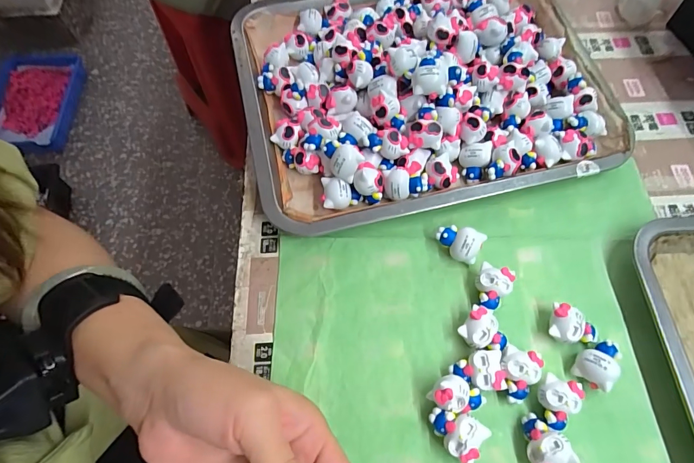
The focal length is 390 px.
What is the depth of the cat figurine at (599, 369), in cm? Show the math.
Endpoints: (604, 340), (604, 392)
Real span ≈ 3.4 cm
Span in the image = 392 - 340 = 52 px
Distance from the camera = focal length · real span / span in the image = 390 · 3.4 / 52 = 25.5 cm
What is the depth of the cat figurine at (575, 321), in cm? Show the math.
Endpoints: (548, 330), (596, 330)
Real span ≈ 3.4 cm
Span in the image = 596 - 548 = 48 px
Distance from the camera = focal length · real span / span in the image = 390 · 3.4 / 48 = 27.6 cm
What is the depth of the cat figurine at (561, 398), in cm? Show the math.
Endpoints: (570, 379), (554, 429)
Real span ≈ 3.3 cm
Span in the image = √((570 - 554)² + (429 - 379)²) = 52 px
Distance from the camera = focal length · real span / span in the image = 390 · 3.3 / 52 = 24.8 cm
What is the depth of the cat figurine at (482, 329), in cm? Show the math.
Endpoints: (457, 330), (499, 330)
Real span ≈ 2.9 cm
Span in the image = 499 - 457 = 42 px
Distance from the camera = focal length · real span / span in the image = 390 · 2.9 / 42 = 26.9 cm
